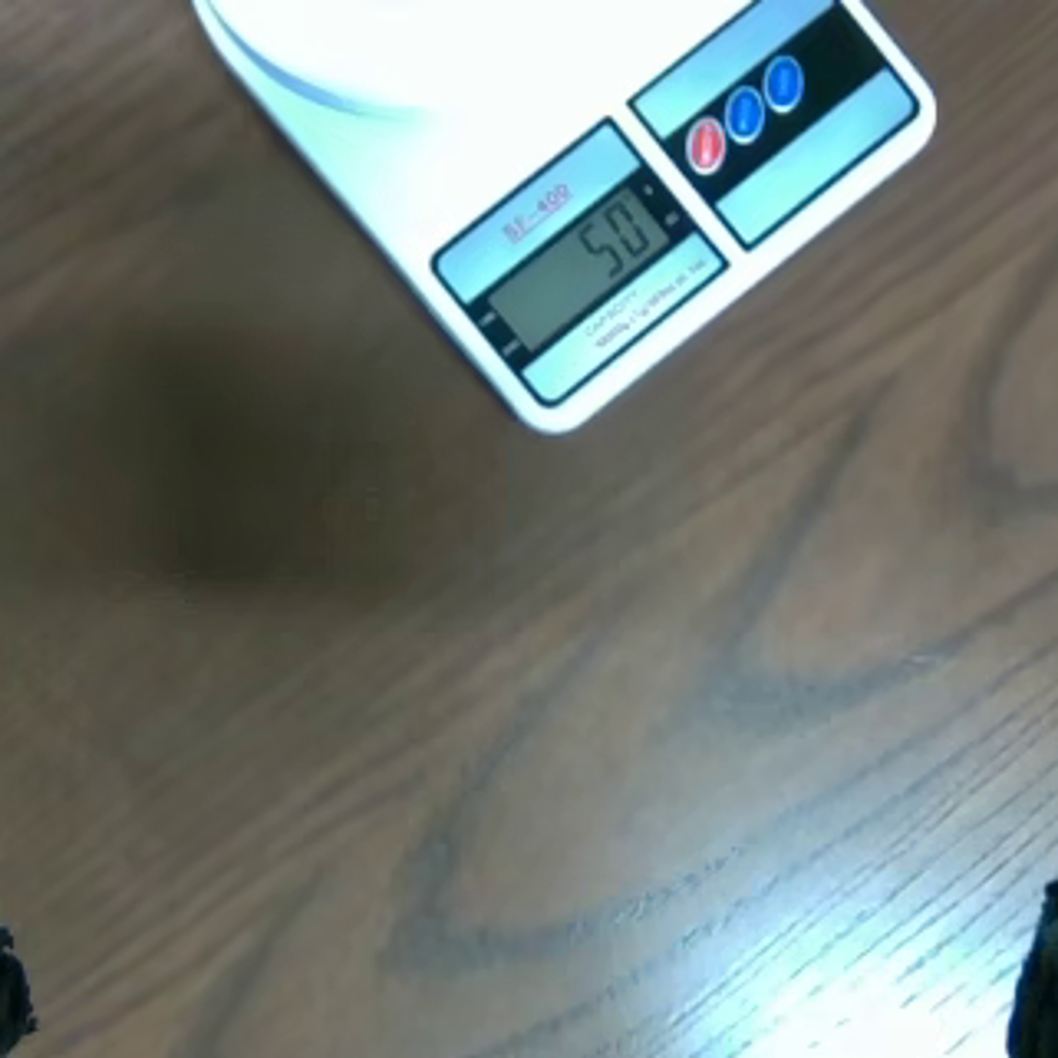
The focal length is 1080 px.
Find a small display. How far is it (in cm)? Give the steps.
Location: (614, 242)
Edge pixels: (512, 326), (652, 211)
Size in the image = sqrt((652 - 512)^2 + (326 - 211)^2) = 181 px
True size ≈ 5.2 cm
Distance from the camera = focal length * true size / size in the image = 1080 * 5.2 / 181 = 31.0 cm
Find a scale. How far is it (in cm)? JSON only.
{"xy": [591, 153], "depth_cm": 30.4}
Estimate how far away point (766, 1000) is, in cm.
29.9
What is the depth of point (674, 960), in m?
0.302
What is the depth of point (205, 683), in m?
0.316
